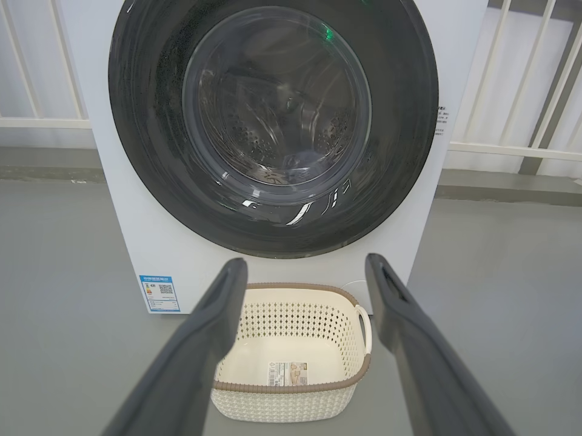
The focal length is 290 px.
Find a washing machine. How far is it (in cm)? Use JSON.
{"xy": [273, 105], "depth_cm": 47.2}
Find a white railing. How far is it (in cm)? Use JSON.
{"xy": [20, 120], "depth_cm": 108.8}
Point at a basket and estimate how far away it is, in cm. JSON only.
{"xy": [300, 327], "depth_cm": 61.2}
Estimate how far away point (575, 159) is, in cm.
137.9
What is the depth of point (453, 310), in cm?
71.8
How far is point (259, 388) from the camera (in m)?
0.387
